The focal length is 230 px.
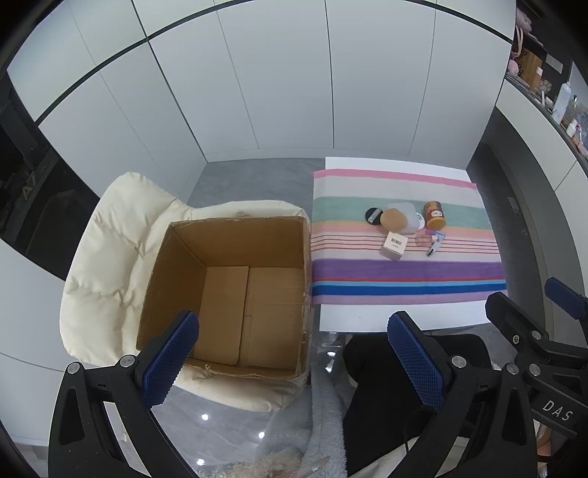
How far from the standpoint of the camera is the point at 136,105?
29.15 inches

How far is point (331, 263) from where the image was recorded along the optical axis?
21.34 inches

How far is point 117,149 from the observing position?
0.71m

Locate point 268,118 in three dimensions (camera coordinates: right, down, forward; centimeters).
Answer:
(-13.4, -73.5, 111.9)

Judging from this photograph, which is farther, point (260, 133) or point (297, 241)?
point (260, 133)

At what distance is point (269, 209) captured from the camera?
1.817ft

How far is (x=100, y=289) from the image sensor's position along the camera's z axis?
39.3 centimetres

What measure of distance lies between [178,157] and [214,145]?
0.928 ft

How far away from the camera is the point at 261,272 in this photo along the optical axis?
59.5 cm

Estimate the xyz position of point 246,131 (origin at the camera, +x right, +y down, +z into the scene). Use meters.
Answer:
(-0.280, -0.715, 1.218)

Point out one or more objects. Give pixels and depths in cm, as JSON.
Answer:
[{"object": "cream padded chair", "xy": [110, 265], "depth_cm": 42.9}, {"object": "cardboard box", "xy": [235, 291], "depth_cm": 57.5}]

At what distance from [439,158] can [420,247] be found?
995 millimetres

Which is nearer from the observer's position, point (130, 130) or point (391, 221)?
point (391, 221)

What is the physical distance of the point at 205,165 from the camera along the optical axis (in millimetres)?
1484

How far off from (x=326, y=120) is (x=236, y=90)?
51.9 cm

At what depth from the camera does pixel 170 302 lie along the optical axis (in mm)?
445

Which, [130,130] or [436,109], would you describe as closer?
[130,130]

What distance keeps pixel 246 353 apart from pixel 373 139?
1.22 m
